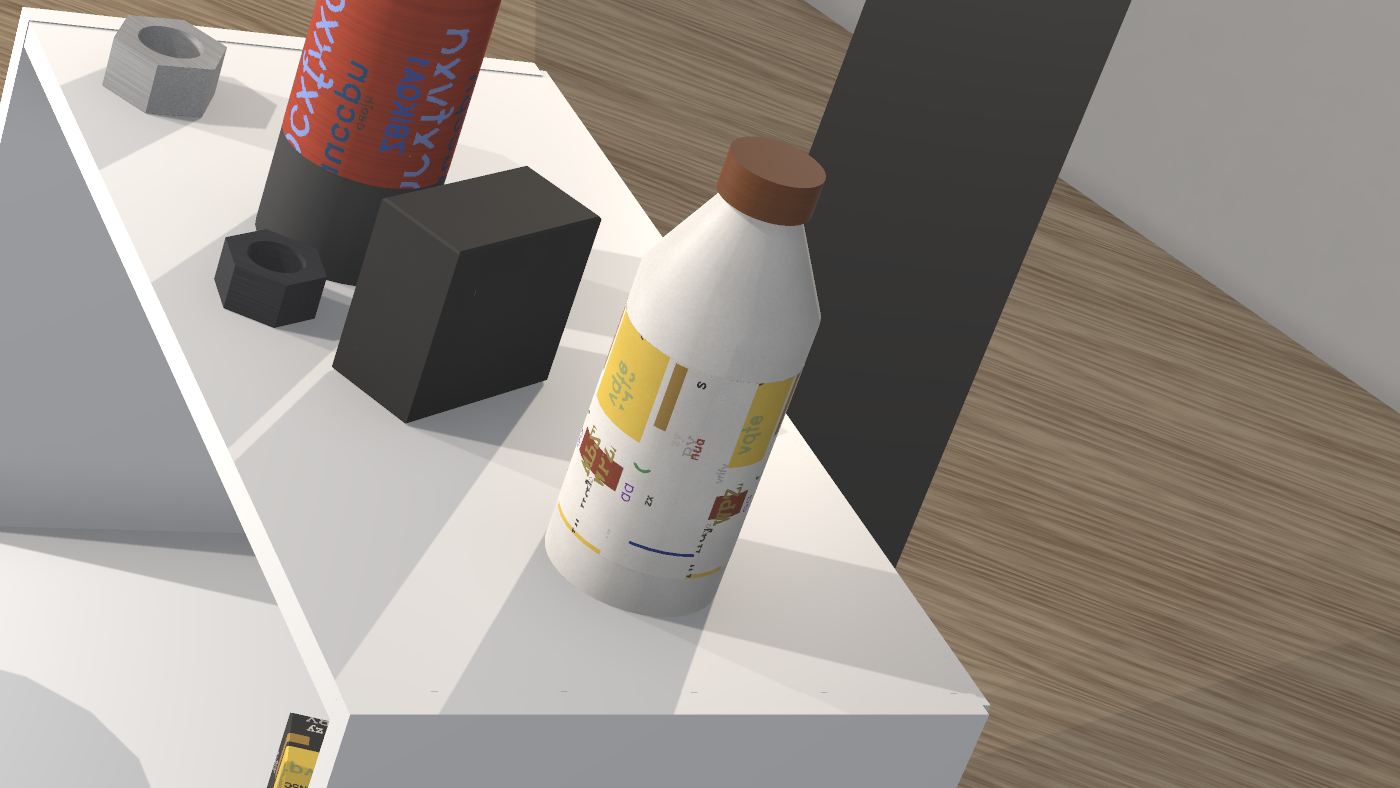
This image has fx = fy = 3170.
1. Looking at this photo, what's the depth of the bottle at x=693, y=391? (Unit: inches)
37.2 in.
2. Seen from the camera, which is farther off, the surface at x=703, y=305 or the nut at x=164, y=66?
The nut at x=164, y=66.
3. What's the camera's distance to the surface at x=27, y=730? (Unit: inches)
48.1 in.
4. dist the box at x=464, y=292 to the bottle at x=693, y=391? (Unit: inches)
4.3 in.
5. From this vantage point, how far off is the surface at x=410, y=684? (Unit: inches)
36.1 in.
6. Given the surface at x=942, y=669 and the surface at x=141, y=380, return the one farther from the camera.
The surface at x=141, y=380.
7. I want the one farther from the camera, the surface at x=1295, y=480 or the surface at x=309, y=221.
The surface at x=1295, y=480.
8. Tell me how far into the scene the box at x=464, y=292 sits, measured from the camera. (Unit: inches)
40.2 in.
